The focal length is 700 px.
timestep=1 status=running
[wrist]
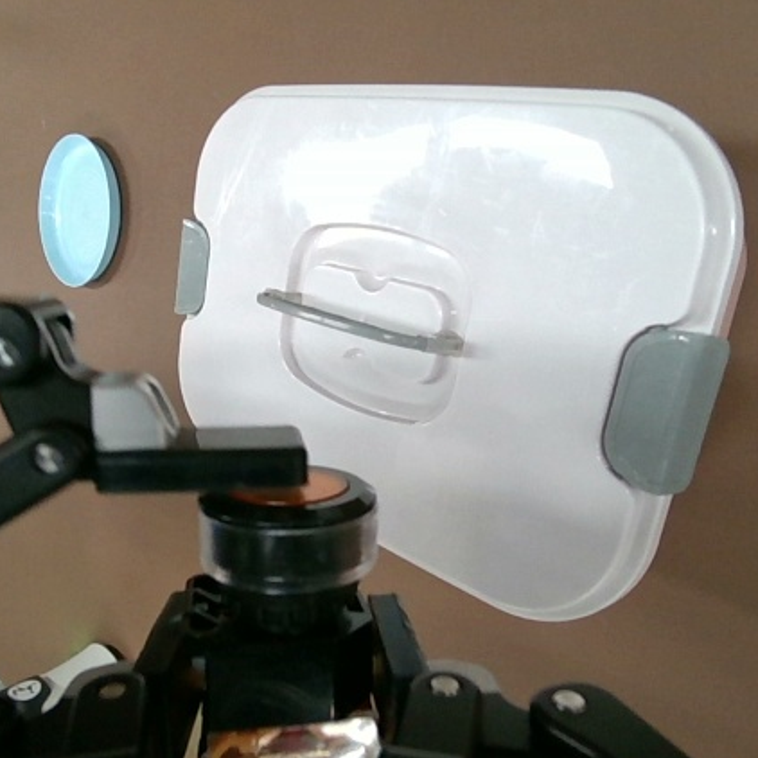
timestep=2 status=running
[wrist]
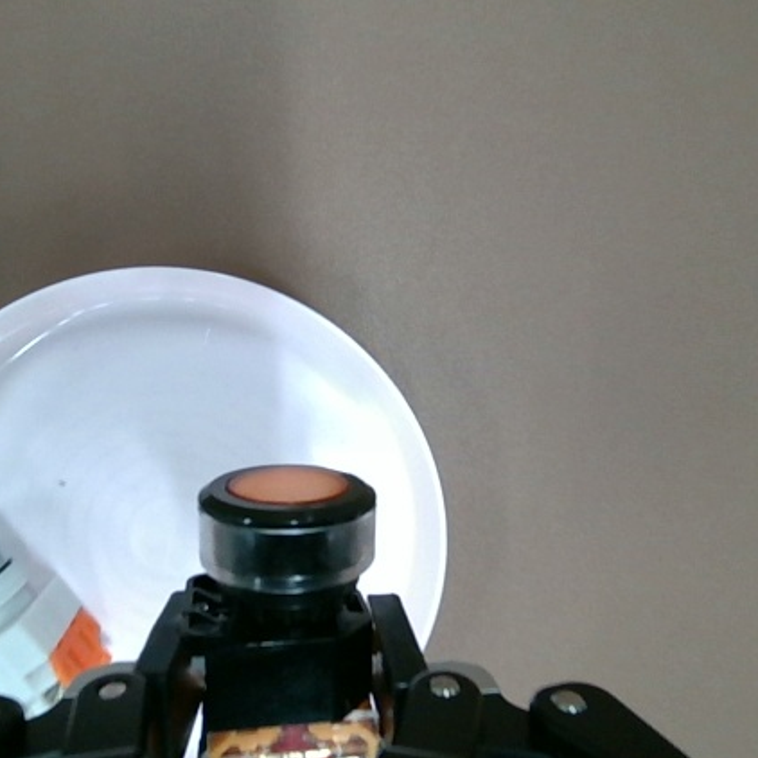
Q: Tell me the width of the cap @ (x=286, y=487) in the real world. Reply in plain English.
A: I'd put it at 33 mm.
